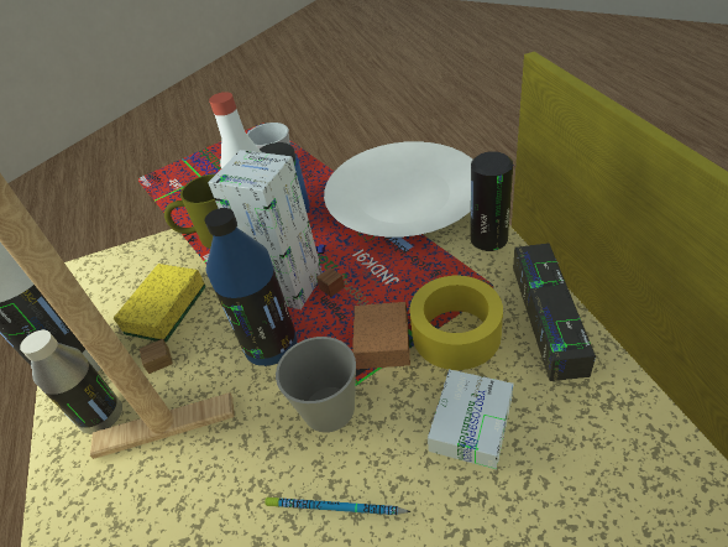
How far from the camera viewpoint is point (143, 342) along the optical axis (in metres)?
0.733

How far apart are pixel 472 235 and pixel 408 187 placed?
0.579 ft

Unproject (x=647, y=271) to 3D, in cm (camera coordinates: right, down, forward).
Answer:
(42.6, -0.3, 81.3)

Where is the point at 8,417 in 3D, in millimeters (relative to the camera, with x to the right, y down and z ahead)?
(-1084, 438, 1679)

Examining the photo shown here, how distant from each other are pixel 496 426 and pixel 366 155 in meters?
0.559

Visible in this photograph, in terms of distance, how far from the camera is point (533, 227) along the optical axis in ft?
3.630

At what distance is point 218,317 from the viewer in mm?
747

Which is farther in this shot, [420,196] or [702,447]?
[420,196]

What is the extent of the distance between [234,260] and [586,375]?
0.403m

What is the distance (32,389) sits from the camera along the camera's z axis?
1.747 m

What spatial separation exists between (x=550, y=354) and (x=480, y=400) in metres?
0.094

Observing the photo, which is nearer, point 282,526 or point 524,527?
point 524,527

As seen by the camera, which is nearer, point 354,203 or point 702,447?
point 702,447

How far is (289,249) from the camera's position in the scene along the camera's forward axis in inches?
26.73

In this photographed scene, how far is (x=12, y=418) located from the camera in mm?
1673

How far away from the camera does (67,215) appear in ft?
7.992

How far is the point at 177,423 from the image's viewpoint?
619 millimetres
